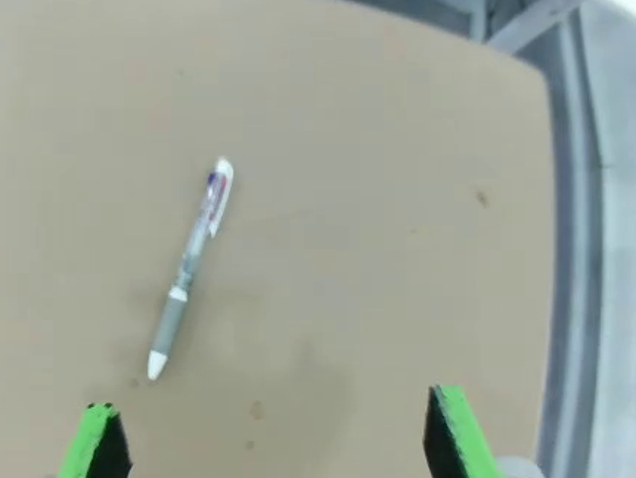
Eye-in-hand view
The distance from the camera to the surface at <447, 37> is 41.7 cm.
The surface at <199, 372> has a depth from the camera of 30.9 cm.
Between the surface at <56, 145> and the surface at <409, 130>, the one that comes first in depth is the surface at <56, 145>.
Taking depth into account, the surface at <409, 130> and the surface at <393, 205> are 6.1 cm apart.
